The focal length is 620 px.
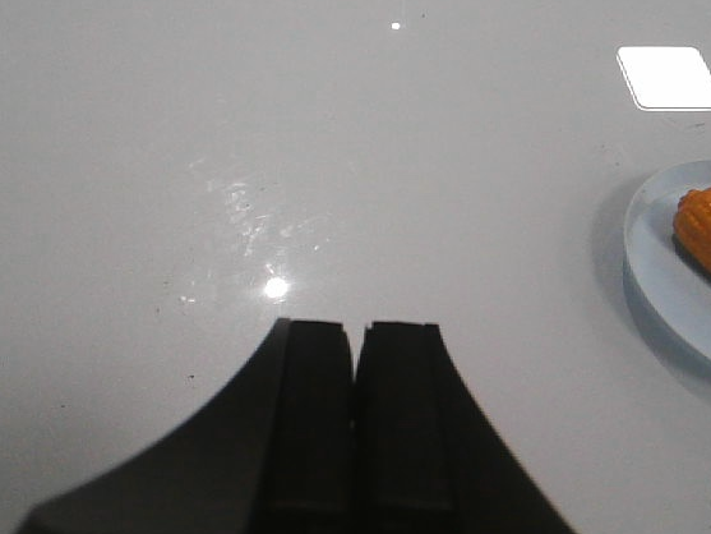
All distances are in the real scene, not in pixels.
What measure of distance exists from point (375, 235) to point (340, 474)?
0.370 metres

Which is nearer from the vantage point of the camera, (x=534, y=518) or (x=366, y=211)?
(x=534, y=518)

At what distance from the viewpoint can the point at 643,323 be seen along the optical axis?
418 mm

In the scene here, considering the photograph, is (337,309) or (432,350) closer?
(432,350)

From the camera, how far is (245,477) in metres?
0.074

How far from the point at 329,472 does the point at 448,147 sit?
439mm

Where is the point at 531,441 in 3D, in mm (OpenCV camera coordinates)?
(102, 101, 373)

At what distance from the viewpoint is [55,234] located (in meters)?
0.434

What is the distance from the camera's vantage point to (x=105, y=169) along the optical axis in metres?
0.467

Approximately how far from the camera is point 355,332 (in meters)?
0.405

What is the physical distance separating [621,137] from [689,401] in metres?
0.222

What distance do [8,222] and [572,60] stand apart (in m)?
0.479

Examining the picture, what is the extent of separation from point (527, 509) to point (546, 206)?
0.418m

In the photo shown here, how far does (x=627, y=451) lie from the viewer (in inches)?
14.68

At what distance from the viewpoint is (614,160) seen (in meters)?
0.495

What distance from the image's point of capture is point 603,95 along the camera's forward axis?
535 millimetres

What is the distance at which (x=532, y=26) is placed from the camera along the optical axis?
58.3cm

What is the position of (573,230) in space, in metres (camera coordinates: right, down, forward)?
(0.159, -0.027, 0.456)

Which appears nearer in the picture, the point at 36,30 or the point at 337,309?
the point at 337,309

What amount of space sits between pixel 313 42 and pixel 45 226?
276 millimetres

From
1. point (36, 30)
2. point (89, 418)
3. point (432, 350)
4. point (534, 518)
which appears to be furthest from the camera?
point (36, 30)

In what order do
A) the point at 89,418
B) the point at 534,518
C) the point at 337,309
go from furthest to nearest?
the point at 337,309 → the point at 89,418 → the point at 534,518

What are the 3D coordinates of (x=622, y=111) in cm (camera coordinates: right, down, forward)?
(22.6, -13.1, 52.5)
